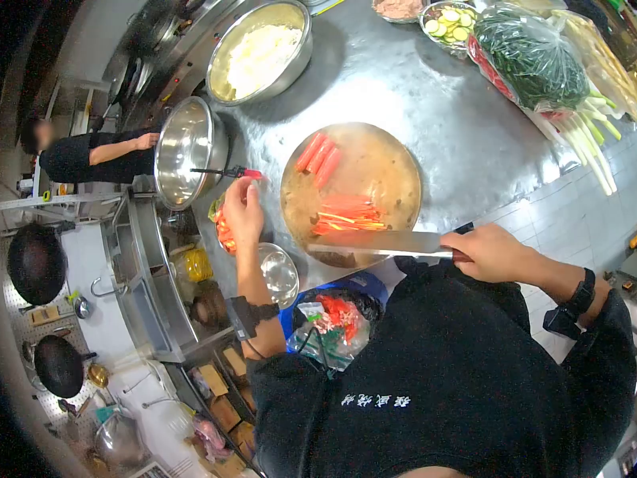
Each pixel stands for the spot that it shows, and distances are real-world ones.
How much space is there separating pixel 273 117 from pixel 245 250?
0.44 metres

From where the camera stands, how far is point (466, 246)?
0.957ft

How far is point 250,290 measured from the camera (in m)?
0.39

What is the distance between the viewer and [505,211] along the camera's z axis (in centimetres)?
96.6

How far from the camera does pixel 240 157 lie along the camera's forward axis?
0.71 metres

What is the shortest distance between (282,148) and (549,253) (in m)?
1.34

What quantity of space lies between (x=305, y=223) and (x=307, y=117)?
28.6 cm

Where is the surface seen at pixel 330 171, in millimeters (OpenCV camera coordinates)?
(26, -155, 545)

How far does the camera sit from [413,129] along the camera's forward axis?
0.49 metres

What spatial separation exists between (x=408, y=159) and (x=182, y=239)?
1.66 metres

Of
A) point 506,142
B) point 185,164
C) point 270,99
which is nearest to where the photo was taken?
point 506,142

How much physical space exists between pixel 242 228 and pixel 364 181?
0.920 ft

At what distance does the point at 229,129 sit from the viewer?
2.348ft

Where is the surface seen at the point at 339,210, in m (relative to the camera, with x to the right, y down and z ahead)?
(0.046, -0.065, 0.547)

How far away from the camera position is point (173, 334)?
1164mm

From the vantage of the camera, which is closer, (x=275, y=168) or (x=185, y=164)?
(x=275, y=168)

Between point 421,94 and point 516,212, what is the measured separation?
93.9 centimetres

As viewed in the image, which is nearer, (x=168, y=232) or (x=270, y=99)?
(x=270, y=99)

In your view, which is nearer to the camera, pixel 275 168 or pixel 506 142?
pixel 506 142

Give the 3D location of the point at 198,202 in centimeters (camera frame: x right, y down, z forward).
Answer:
(-43.5, -12.7, 79.5)

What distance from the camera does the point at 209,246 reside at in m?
0.81

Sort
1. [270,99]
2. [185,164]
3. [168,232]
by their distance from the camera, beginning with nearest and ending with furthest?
[270,99]
[185,164]
[168,232]

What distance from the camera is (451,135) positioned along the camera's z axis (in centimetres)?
45.2
